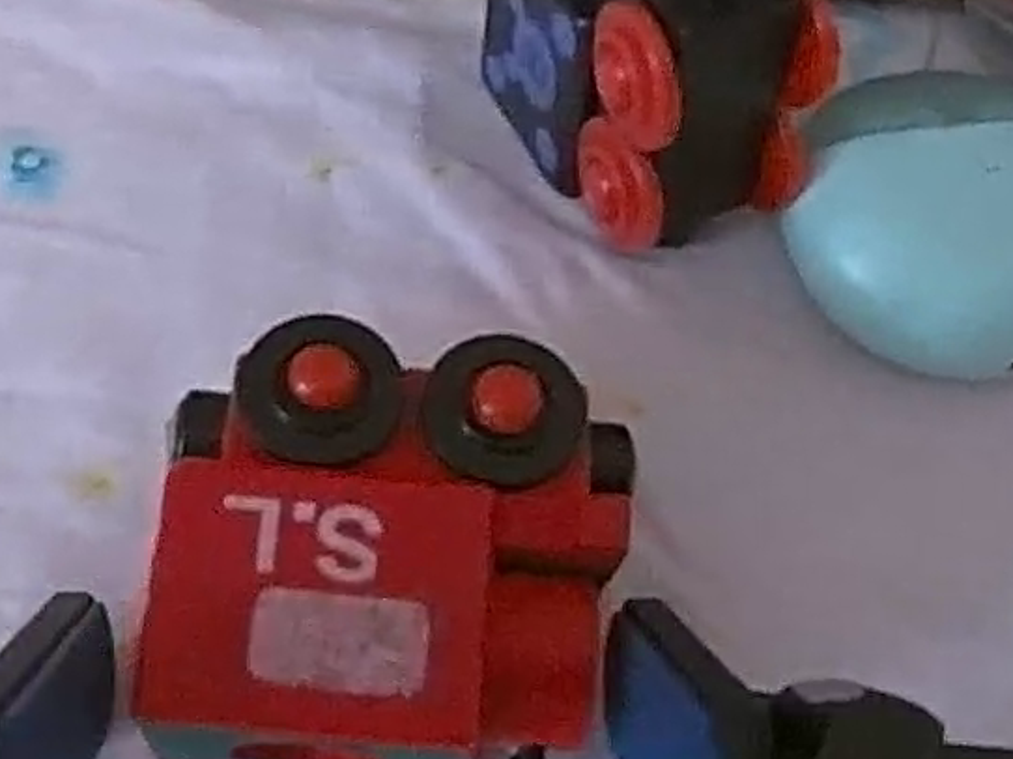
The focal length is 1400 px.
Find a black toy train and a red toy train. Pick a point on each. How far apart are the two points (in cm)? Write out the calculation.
Black toy train: pixel (651, 49), depth: about 16.1 cm
Red toy train: pixel (380, 563), depth: about 14.2 cm
Difference in the image plane: about 6.5 cm
Depth difference = 16.1 - 14.2 = 1.9 cm
Distance = sqrt(difference in the image plane^2 + depth difference^2) = sqrt(6.5^2 + 1.9^2) = 6.8 cm
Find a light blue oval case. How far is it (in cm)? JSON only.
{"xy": [961, 234], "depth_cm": 18.0}
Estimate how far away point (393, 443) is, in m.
0.151
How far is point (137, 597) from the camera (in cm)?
16.6
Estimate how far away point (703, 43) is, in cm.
16.3
